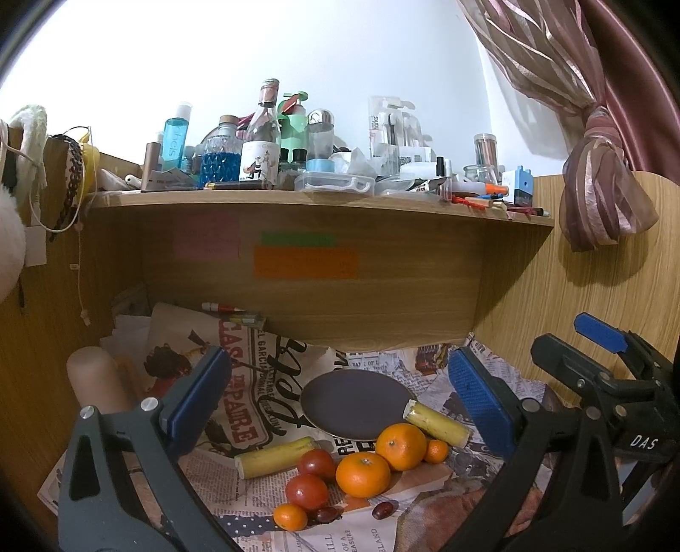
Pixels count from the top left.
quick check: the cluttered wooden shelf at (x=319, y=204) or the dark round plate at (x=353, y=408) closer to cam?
cluttered wooden shelf

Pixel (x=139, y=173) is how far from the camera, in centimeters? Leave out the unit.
38.1

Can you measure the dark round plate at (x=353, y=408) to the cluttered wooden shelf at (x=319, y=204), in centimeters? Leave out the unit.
33.1

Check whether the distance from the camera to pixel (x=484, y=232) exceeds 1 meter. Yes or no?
No.

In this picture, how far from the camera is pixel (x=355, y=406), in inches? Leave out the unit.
16.0

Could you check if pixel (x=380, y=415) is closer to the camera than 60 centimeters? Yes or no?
Yes.

